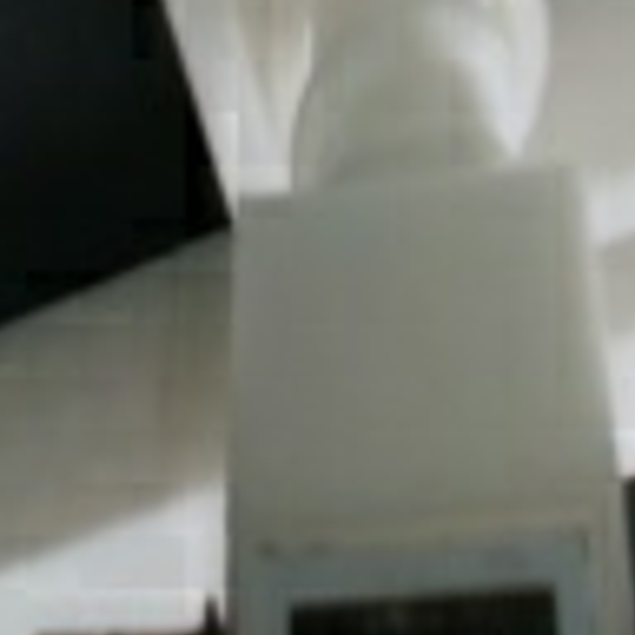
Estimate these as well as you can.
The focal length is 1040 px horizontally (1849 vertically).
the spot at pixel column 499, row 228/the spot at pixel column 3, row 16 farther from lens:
the spot at pixel column 3, row 16
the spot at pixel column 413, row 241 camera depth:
8 centimetres
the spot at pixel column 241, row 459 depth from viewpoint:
8 centimetres
